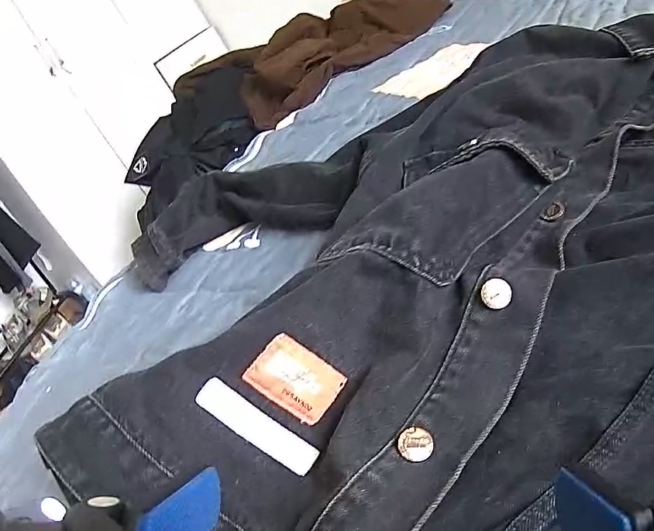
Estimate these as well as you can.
Input: How far does the point at <10, 168> lie from the point of view of this shot? Measure in cm.
Output: 173.4 cm
Input: What's the distance from my viewpoint to the point at <191, 114>? Measure in cm.
Output: 133.2 cm
Input: Where along the depth axis is the point at <222, 252>, counting from the camera? Measure in cm.
Output: 63.8 cm
Input: Give an estimate of the distance between the point at <521, 439> and the point at <222, 252>. Measure in cm.
Output: 44.8 cm
Input: Find how much deeper the point at <34, 323> is than the point at <521, 439> in this image. Measure in cm.
Output: 174.8 cm
Input: Estimate the distance from the camera to the point at <549, 38>. Measure in cm.
Output: 50.7 cm
Input: So is the point at <399, 453> further from the camera than 15 cm, would you say? True or false?
Output: True
